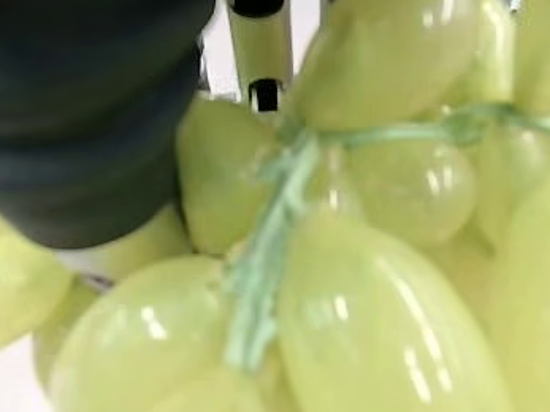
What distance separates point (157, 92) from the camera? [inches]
2.6
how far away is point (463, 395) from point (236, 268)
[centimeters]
3.6
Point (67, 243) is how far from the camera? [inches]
3.0
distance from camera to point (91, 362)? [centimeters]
7.8
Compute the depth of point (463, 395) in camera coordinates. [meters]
0.060
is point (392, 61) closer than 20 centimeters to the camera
yes
